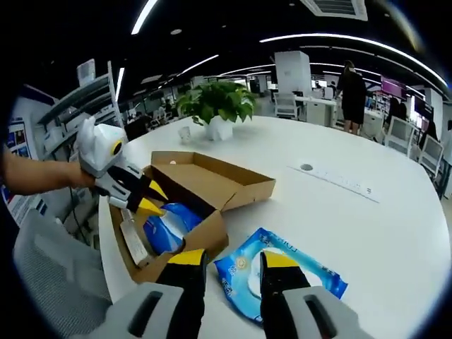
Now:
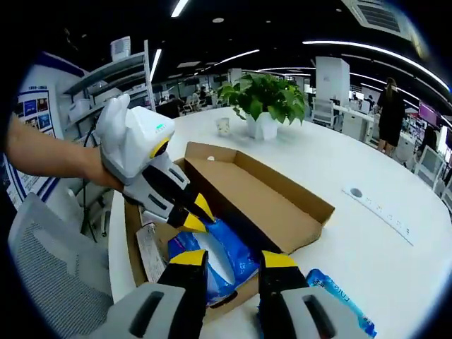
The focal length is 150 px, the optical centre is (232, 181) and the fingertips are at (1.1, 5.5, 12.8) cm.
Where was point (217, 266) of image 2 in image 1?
[179, 234]
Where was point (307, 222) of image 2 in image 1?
[250, 194]
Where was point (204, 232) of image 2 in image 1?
[163, 211]
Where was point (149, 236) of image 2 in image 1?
[130, 227]
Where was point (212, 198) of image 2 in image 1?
[175, 190]
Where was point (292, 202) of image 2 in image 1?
[240, 183]
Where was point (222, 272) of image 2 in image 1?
[180, 235]
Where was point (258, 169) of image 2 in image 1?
[211, 164]
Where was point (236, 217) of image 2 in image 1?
[193, 200]
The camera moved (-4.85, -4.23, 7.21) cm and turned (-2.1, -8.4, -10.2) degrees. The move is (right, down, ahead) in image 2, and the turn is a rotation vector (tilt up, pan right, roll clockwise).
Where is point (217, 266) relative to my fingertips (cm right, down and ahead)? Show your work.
Same point in image 1: (179, 234)
Lens distortion: too large to triangulate
Depth by eye ≈ 15.9 cm
Right of the camera ≈ -1.8 cm
Down from the camera ≈ 10.2 cm
From the fingertips = (right, down, depth) - fingertips = (-1.8, 10.2, 15.9) - (1.1, 5.5, 12.8) = (-2.9, 4.7, 3.1) cm
Would the fingertips close on that exact spot? no
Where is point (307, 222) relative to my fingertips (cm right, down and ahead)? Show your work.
Same point in image 1: (250, 194)
Lens distortion: too large to triangulate
Depth by eye ≈ 22.1 cm
Right of the camera ≈ 12.5 cm
Down from the camera ≈ 6.8 cm
From the fingertips = (right, down, depth) - fingertips = (12.5, 6.8, 22.1) - (1.1, 5.5, 12.8) = (11.4, 1.3, 9.3) cm
Would the fingertips close on that exact spot? no
